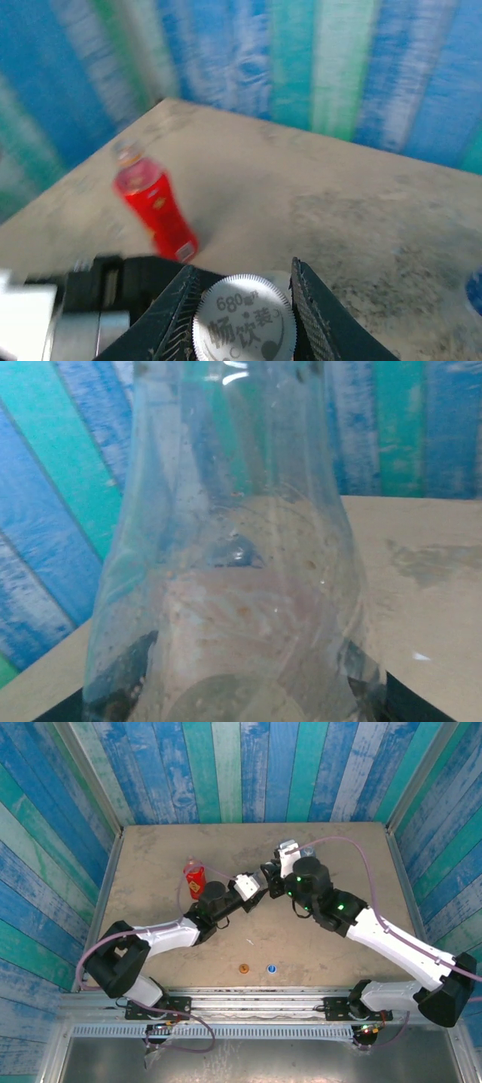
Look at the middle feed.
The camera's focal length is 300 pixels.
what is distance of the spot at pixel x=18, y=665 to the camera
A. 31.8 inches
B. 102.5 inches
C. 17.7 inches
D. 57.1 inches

C

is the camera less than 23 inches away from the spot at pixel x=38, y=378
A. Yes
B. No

A

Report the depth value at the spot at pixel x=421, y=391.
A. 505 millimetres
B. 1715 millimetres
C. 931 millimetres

A

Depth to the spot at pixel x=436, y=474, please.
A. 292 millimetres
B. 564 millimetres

B

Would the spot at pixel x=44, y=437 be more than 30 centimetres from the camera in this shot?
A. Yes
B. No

A

